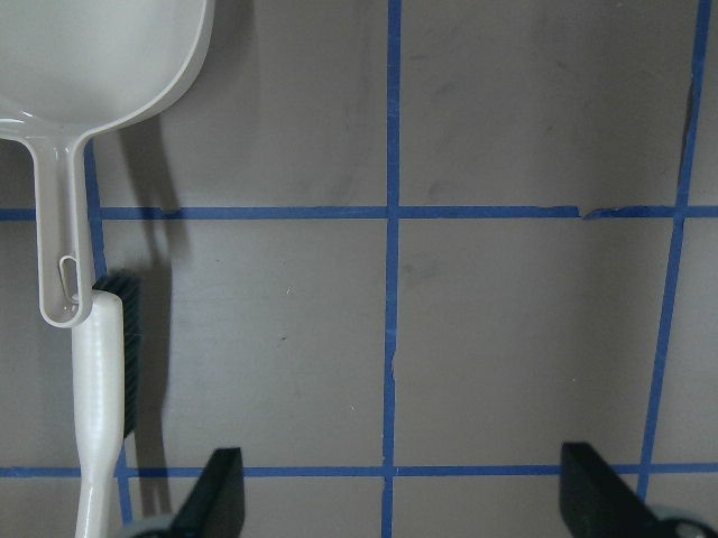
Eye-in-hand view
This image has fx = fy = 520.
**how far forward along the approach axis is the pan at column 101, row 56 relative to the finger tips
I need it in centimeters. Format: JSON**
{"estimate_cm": 25.4}

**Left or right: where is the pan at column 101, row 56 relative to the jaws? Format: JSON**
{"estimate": "left"}

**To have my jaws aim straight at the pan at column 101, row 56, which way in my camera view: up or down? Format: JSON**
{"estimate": "up"}

